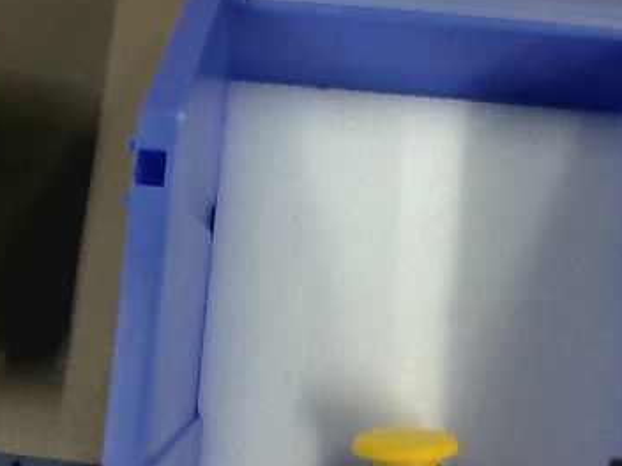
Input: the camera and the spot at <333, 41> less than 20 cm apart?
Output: no
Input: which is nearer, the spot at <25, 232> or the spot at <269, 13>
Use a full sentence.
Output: The nearer to the camera, of the spot at <25, 232> and the spot at <269, 13>, is the spot at <269, 13>.
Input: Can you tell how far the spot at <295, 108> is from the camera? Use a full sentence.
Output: From the viewpoint of this photo, the spot at <295, 108> is 34.0 cm away.
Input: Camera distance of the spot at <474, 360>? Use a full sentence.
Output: The camera sees the spot at <474, 360> at a depth of 33.1 cm.
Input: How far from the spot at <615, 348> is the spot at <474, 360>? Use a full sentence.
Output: The actual distance between the spot at <474, 360> and the spot at <615, 348> is close to 5.6 cm.
